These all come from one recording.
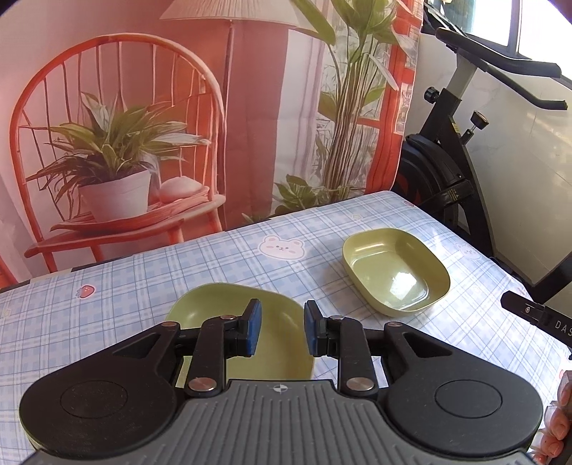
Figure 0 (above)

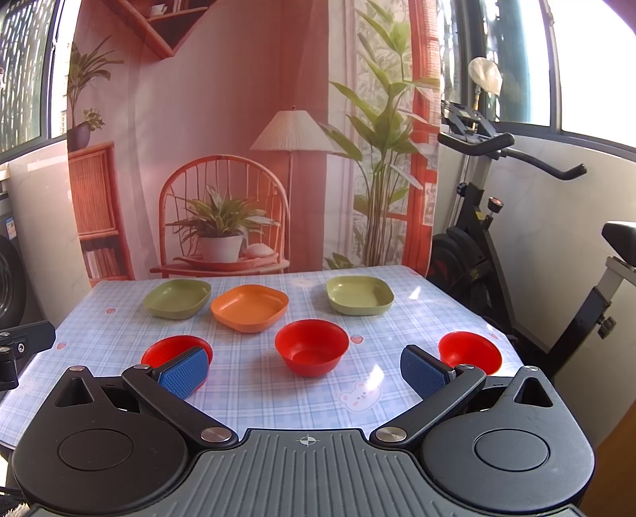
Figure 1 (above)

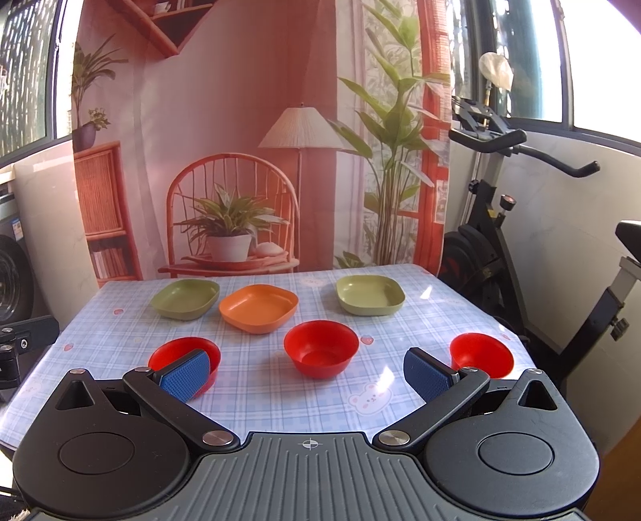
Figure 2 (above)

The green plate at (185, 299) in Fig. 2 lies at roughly 67cm from the camera.
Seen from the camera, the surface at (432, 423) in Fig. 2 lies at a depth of 6cm.
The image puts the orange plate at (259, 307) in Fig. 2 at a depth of 64cm.
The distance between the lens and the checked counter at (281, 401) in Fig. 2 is 42cm.
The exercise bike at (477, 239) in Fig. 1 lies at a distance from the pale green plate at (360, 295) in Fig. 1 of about 53cm.
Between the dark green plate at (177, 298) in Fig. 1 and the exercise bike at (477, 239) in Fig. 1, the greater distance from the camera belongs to the exercise bike.
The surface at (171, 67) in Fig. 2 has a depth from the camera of 65cm.
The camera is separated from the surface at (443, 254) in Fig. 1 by 108cm.
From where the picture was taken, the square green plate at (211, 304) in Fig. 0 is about 28cm away.
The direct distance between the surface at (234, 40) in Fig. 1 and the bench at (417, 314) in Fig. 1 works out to 90cm.
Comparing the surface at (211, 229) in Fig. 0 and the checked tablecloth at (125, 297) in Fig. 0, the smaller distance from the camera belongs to the checked tablecloth at (125, 297) in Fig. 0.
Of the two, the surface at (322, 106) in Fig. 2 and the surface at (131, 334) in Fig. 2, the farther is the surface at (322, 106) in Fig. 2.
